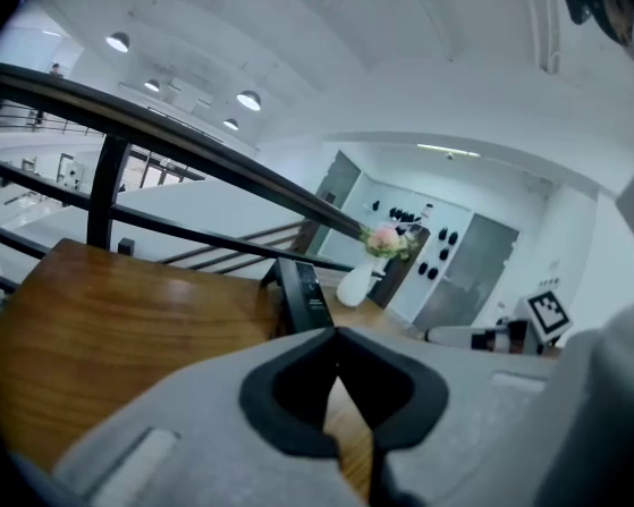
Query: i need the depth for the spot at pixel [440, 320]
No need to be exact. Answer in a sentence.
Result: From where the picture was taken, the spot at pixel [440, 320] is about 3.1 m away.
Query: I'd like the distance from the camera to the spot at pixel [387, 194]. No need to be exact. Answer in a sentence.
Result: The camera's distance to the spot at pixel [387, 194] comes out to 4.2 m.
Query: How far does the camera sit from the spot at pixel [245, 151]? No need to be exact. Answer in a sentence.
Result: From the look of it, the spot at pixel [245, 151] is 5.1 m from the camera.
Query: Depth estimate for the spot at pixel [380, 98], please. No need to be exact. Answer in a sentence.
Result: The depth of the spot at pixel [380, 98] is 2.0 m.
